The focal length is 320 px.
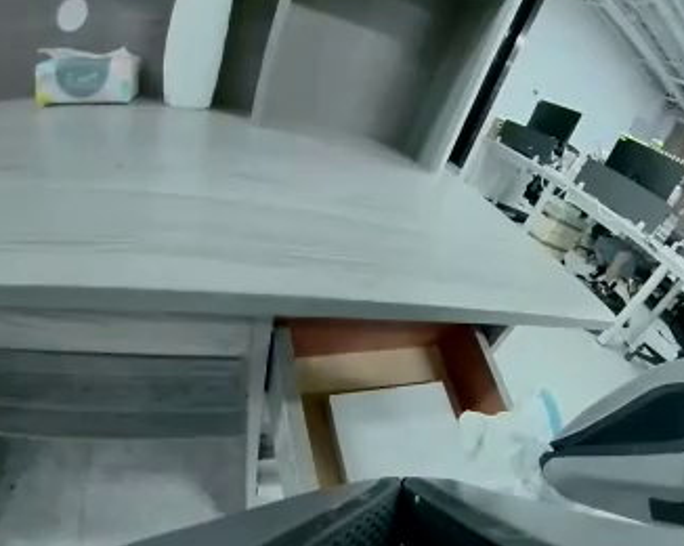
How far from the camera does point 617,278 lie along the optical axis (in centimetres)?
208.8

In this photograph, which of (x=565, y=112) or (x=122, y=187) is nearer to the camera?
(x=122, y=187)

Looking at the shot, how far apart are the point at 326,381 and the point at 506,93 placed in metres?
3.867

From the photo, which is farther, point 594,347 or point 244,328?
point 594,347

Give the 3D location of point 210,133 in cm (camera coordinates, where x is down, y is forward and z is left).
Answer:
(-14.0, 31.0, 13.2)

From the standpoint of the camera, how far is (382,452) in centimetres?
21.5

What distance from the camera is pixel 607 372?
147.3 cm

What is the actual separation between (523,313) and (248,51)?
48.2 cm

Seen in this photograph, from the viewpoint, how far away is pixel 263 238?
0.165 m

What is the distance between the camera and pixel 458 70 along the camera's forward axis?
1.346ft

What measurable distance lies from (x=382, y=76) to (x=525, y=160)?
275.6 cm

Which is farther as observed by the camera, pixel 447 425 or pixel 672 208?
pixel 672 208

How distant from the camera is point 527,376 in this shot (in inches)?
50.48

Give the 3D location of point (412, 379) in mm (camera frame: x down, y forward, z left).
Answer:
(101, 285, -66)

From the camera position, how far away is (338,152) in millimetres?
375

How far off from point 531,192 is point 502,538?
3962 millimetres

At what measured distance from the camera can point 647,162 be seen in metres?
1.580
